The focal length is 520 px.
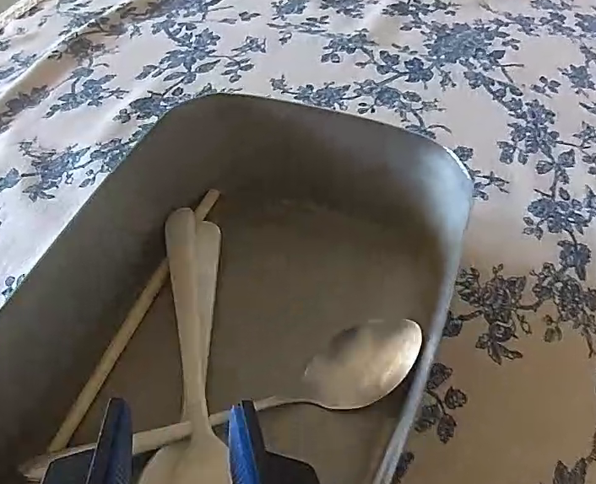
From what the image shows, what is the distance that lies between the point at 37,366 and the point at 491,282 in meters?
0.183

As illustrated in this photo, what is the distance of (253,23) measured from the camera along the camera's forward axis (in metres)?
0.370

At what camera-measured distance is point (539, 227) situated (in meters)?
0.236

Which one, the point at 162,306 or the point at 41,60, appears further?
the point at 41,60

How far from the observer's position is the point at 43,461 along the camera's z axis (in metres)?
0.155

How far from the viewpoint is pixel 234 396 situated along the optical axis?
0.177 meters

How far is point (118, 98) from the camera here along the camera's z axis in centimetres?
31.0

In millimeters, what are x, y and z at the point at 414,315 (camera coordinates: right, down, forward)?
(46, 28, 201)

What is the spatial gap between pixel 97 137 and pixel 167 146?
99mm

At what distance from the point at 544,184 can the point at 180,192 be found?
0.188 m

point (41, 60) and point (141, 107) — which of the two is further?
point (41, 60)

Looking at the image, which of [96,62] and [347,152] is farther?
[96,62]

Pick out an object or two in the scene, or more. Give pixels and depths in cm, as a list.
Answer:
- dull metal tray (441, 244): 20.4 cm
- white plastic fork (192, 396): 17.1 cm

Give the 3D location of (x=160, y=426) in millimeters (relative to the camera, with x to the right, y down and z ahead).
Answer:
(-47, 64, 169)

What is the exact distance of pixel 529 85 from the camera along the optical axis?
0.322 meters

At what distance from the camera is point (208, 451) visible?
0.515ft

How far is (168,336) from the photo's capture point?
193mm

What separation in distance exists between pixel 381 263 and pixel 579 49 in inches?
12.22
